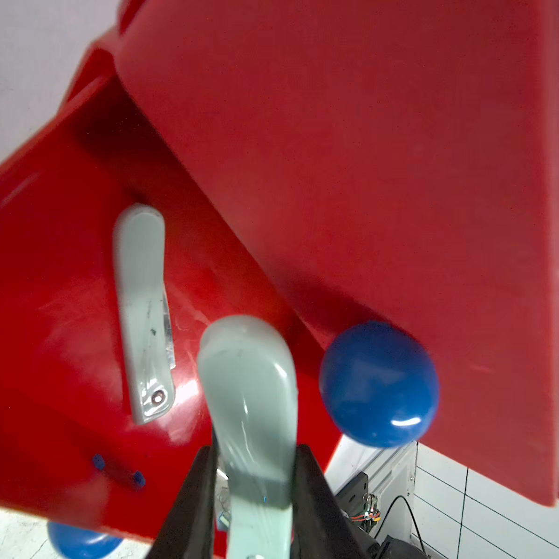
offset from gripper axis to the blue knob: right 3.1 centimeters / up 3.6 centimeters
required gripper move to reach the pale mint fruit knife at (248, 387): right 0.2 centimeters / up 3.0 centimeters / back 0.3 centimeters
